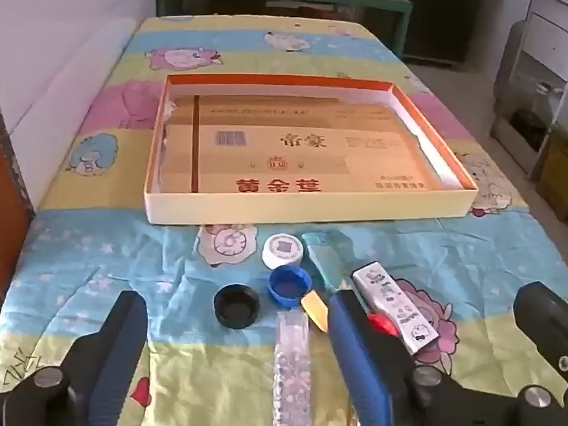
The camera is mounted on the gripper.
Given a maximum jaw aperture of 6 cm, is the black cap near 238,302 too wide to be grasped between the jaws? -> no
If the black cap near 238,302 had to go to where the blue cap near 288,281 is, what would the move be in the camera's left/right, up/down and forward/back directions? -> right 3.6 cm, then up 1.0 cm, then forward 2.0 cm
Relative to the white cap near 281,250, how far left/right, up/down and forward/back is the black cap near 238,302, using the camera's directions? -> left 3.2 cm, then down 3.2 cm, then back 3.0 cm
